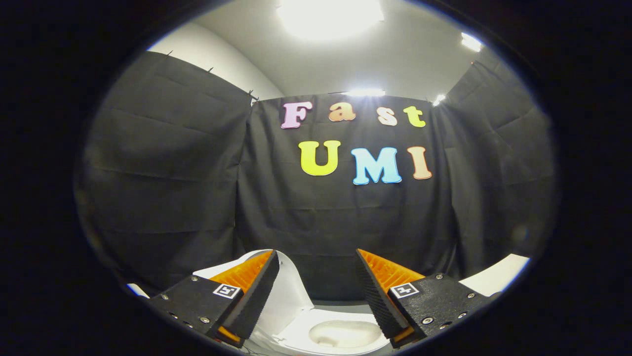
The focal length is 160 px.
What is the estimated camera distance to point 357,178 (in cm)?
108.2

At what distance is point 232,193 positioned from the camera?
3.546ft

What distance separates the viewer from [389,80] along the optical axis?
2.13m

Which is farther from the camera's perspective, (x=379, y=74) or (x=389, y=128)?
(x=379, y=74)

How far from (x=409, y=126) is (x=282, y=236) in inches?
56.37

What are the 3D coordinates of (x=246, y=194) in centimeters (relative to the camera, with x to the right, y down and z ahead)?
(-55.0, 8.0, 110.3)

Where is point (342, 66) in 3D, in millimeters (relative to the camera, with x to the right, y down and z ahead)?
(377, -2307, 2043)

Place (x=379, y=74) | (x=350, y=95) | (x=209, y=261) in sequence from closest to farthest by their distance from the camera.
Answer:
(x=209, y=261)
(x=350, y=95)
(x=379, y=74)

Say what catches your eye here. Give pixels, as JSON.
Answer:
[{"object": "white toilet", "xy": [296, 336]}, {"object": "toilet lid", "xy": [288, 291]}, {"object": "pale ceiling", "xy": [414, 55]}]

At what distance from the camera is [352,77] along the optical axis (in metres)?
2.30

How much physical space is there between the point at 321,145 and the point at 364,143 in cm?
32.5

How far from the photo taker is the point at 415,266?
86.4 centimetres

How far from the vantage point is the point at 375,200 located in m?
1.02

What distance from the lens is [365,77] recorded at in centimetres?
222.3

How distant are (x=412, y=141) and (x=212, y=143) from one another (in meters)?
1.56

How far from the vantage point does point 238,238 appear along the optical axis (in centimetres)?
103.9

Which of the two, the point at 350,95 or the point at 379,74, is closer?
the point at 350,95

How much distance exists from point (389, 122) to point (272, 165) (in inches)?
41.26
